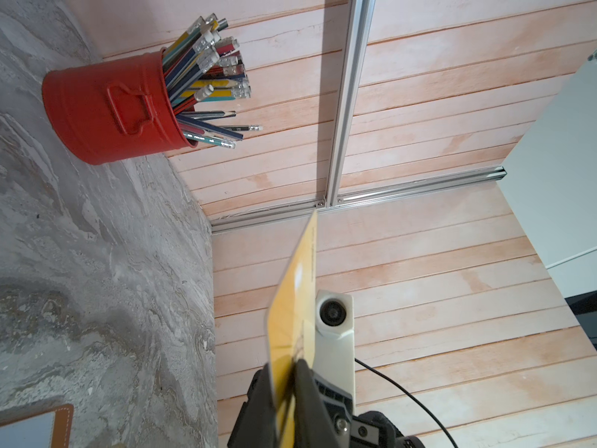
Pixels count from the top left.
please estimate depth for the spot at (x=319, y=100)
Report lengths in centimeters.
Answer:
53.3 cm
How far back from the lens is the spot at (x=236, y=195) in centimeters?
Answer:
72.1 cm
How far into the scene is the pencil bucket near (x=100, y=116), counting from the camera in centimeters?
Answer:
23.5 cm
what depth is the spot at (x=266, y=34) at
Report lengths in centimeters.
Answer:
40.8 cm
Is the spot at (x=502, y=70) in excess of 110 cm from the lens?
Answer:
no
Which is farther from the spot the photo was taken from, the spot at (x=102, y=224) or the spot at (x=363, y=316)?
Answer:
the spot at (x=363, y=316)
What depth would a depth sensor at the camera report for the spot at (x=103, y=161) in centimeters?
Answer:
27.6 cm
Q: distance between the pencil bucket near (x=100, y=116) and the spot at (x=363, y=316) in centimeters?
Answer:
67.5 cm
